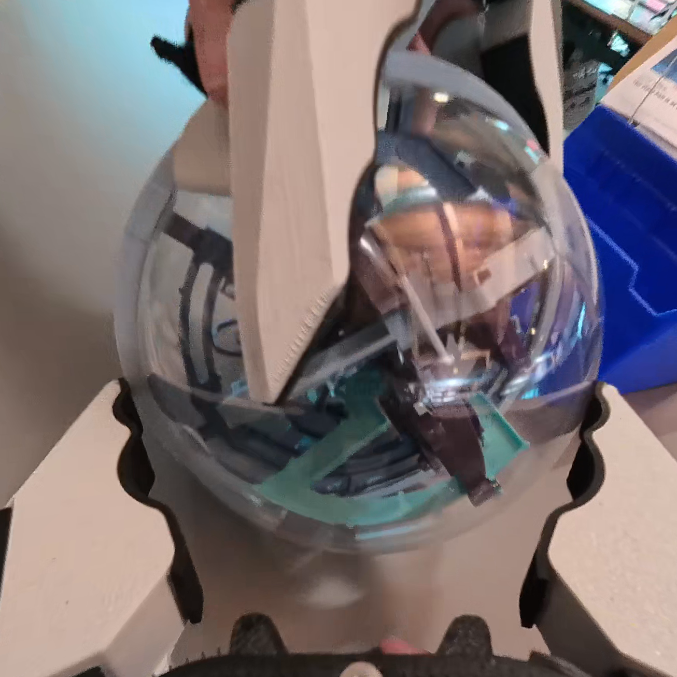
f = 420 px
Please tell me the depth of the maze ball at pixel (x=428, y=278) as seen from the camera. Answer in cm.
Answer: The camera is 9.4 cm from the maze ball at pixel (x=428, y=278).
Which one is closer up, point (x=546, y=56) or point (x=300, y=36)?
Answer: Should be point (x=300, y=36).
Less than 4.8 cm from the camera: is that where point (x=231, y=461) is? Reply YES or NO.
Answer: NO
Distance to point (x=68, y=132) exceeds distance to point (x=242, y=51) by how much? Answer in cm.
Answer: 28.0 cm behind.
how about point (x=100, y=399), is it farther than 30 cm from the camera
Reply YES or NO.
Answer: NO
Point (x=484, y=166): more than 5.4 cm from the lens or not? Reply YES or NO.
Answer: YES
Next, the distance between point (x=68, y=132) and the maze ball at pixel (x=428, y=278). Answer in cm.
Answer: Somewhere around 37.1 cm.
